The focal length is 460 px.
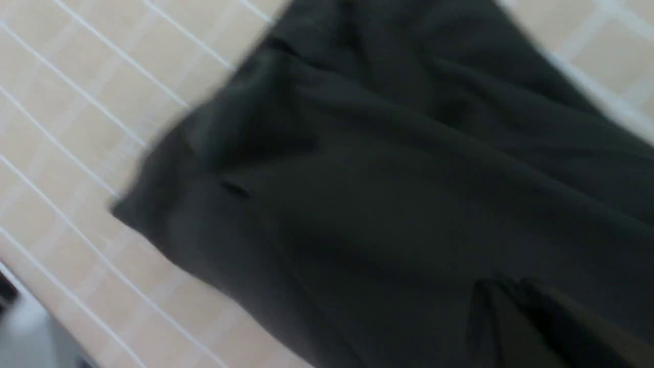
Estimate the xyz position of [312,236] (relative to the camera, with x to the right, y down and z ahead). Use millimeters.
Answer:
(-7, 28, 267)

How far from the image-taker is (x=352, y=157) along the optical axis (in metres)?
0.272

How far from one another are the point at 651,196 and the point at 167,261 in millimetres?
284

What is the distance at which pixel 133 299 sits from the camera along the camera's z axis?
0.307 metres

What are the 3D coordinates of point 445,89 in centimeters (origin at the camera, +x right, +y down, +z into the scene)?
(6.9, -5.7, 26.6)

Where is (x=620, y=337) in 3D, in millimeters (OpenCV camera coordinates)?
(58, 29, 91)

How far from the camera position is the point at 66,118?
307 millimetres

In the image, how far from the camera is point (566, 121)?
25.5cm

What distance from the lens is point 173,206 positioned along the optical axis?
28.8 centimetres

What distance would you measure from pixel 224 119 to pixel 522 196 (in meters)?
0.176

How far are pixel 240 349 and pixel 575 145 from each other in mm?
233

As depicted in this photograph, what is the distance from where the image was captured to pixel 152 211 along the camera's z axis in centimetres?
29.2

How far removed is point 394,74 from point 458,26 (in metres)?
0.044

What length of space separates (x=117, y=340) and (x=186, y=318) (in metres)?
0.053

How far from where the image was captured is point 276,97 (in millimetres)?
276

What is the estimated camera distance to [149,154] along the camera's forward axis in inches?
11.61

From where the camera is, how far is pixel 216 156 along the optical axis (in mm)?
279

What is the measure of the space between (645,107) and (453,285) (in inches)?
5.47
